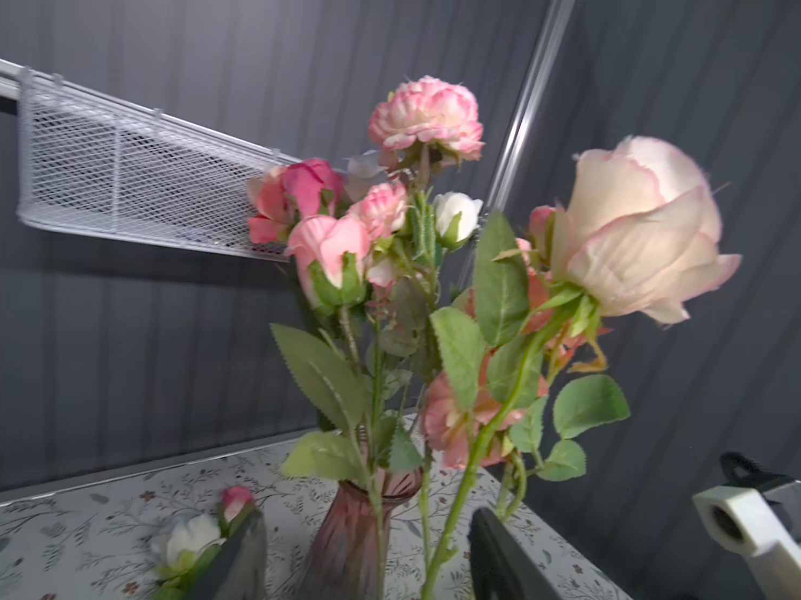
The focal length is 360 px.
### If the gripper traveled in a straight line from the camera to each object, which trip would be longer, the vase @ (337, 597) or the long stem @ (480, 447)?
the vase

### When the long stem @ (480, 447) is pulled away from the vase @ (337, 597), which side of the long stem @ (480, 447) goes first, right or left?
right

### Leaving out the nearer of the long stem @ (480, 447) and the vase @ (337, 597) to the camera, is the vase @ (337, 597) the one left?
yes

